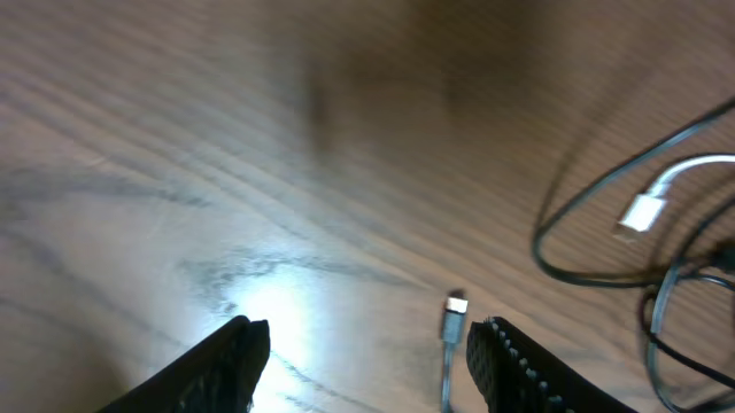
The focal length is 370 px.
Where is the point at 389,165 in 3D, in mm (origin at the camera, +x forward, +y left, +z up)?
(164, -8, 18)

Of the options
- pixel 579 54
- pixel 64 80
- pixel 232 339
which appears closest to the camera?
pixel 232 339

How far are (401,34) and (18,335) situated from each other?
0.212m

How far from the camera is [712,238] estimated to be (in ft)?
0.639

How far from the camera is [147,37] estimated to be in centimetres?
13.9

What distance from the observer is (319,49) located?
0.148 metres

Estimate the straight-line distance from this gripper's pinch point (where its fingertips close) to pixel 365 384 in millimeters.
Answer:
114

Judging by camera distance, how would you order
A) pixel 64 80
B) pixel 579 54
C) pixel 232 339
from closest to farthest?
pixel 232 339 → pixel 64 80 → pixel 579 54

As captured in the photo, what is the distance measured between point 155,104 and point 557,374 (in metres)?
0.159

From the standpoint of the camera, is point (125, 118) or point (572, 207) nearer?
point (125, 118)

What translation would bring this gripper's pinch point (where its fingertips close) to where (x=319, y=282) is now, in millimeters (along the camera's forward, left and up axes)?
(79, 23, -1)

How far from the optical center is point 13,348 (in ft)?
0.544

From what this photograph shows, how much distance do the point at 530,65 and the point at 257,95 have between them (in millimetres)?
115

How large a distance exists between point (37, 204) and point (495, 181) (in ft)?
0.639

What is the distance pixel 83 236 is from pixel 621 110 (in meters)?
0.244

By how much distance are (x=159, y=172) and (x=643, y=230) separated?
0.756 feet

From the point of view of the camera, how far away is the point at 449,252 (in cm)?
17.9

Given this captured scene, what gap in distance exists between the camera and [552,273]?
0.619ft

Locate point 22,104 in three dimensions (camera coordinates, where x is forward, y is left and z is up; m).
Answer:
(0.140, 0.132, 0.039)

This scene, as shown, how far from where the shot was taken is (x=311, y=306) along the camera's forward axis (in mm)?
178

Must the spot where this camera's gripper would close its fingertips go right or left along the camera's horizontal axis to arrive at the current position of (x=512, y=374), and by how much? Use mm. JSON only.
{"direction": "right", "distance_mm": 30}

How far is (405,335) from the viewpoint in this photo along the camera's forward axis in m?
0.188

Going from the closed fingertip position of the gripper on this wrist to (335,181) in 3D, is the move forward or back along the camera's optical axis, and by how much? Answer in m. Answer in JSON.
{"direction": "forward", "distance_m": 0.067}

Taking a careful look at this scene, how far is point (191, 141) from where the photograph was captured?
0.496ft

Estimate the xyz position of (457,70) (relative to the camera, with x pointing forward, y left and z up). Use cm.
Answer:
(15.6, -3.6, 5.8)

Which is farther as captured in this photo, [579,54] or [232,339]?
[579,54]

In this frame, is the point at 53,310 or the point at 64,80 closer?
the point at 64,80
